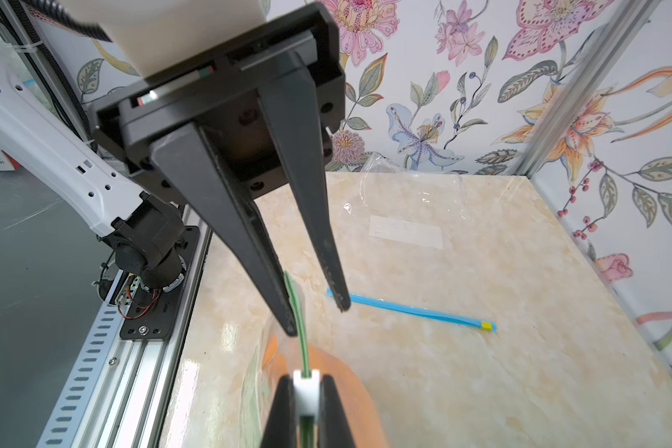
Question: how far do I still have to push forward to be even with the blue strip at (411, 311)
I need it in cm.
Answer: 29.2

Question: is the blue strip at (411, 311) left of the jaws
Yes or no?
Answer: no

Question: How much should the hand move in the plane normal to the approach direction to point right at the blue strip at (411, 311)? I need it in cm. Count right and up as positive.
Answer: [15.0, -21.8]

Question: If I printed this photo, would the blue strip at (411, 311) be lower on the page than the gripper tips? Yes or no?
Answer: no

